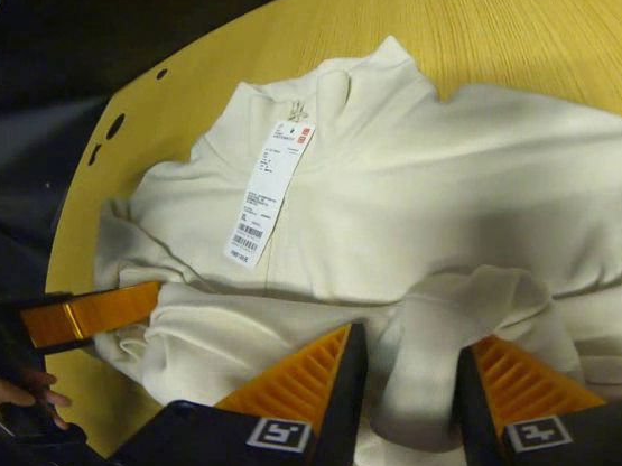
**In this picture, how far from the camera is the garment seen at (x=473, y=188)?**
165 mm

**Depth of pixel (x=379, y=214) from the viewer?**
195 mm

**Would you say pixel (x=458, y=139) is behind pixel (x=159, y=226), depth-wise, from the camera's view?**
no

